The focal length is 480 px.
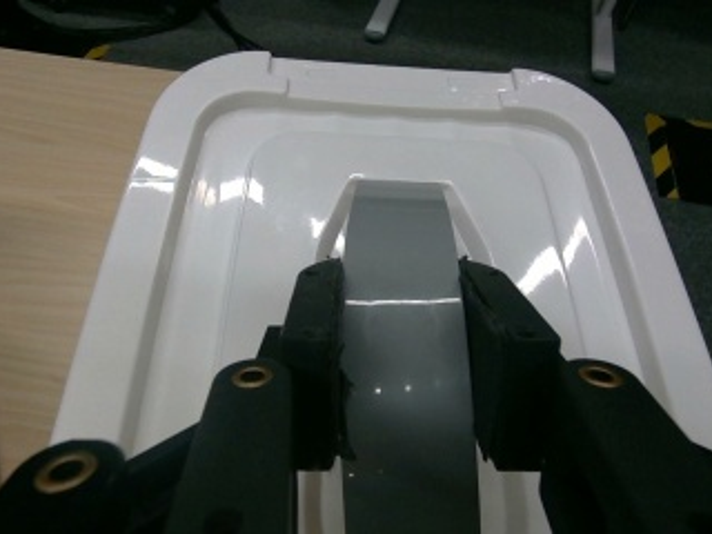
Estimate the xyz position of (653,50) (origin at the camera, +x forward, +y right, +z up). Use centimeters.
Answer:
(162.6, 100.5, 73.4)

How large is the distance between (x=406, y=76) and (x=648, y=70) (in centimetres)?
175.7

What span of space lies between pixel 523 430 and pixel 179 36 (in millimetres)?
1825

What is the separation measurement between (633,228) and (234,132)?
132 mm

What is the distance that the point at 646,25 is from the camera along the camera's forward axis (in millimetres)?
1720

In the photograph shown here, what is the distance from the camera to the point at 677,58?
1602mm

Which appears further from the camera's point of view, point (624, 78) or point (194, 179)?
point (624, 78)

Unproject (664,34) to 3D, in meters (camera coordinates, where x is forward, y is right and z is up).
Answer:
(1.692, 1.084, 0.818)

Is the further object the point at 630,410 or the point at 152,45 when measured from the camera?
the point at 152,45

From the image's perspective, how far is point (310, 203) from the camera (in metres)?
0.15

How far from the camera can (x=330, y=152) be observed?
0.540 feet

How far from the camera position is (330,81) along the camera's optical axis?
17.4 cm

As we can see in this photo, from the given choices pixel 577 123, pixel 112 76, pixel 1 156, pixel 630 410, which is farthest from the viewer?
pixel 112 76

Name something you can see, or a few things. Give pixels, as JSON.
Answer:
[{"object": "grey handle", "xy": [401, 334]}]

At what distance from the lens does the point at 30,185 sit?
0.37m

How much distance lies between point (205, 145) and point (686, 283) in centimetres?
124.5

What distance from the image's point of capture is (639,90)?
149.2 centimetres

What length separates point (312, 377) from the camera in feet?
0.25
